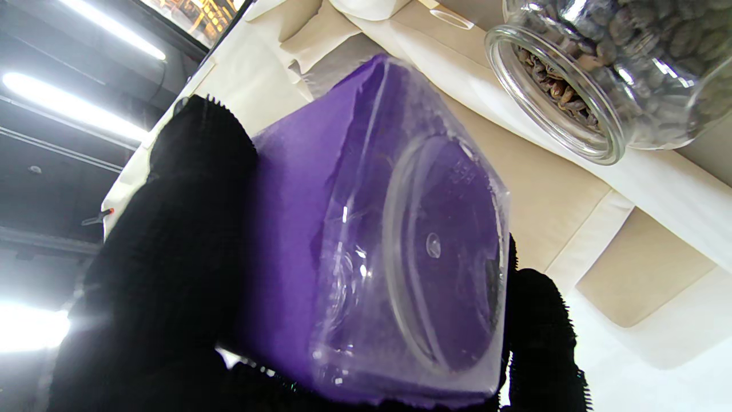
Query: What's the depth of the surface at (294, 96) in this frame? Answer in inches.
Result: Depth: 32.9 in.
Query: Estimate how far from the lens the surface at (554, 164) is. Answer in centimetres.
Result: 42.5 cm from the camera.
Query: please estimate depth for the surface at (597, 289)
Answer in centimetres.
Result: The surface at (597, 289) sits about 35.1 cm away.
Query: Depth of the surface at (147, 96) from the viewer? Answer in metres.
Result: Estimated at 3.746 m.
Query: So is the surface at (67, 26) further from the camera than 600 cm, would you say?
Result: no
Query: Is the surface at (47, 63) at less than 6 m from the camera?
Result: yes
